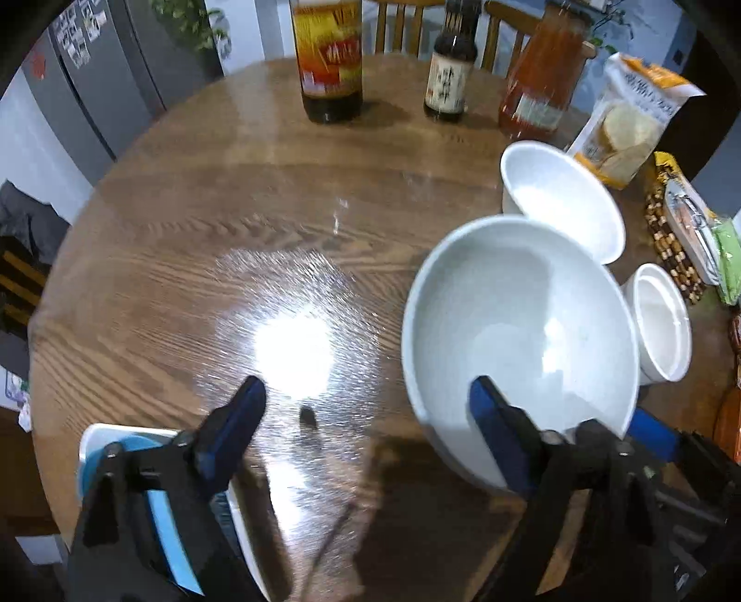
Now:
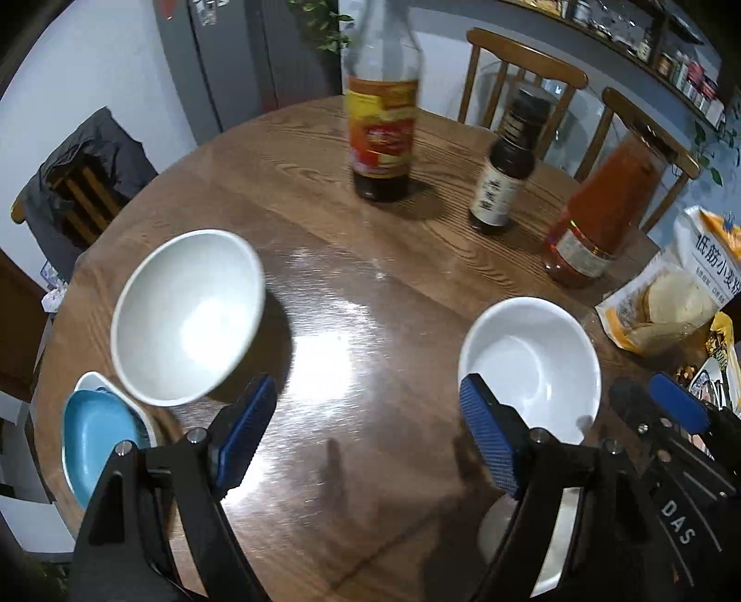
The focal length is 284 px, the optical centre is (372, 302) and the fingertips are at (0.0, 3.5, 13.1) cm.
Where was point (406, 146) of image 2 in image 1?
[357, 62]
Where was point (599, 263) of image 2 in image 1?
[555, 115]
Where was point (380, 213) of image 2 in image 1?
[346, 129]
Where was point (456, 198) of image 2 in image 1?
[407, 104]
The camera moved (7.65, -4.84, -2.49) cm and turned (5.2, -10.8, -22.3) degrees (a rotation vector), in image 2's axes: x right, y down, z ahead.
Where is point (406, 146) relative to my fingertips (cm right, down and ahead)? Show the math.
In image 1: (357, 62)
Lens distortion: too large to triangulate
Estimated depth: about 23.0 cm
Right of the camera: about 3.1 cm
Down from the camera: about -14.3 cm
Offset = (right, down, depth) - fingertips = (3.1, -14.3, 23.0) - (0.0, 3.5, 13.1) = (3.1, -17.8, 9.9) cm
Would closing now pinch that exact spot? no
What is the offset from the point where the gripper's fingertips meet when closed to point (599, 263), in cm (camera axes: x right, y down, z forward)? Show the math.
In image 1: (555, 115)
Lens distortion: too large to triangulate
Estimated depth: about 19.4 cm
Right of the camera: about 20.4 cm
Down from the camera: about -3.5 cm
Offset = (right, down, depth) - fingertips = (20.4, -3.5, 19.4) - (0.0, 3.5, 13.1) = (20.4, -7.0, 6.3) cm
Would closing now pinch that exact spot? no
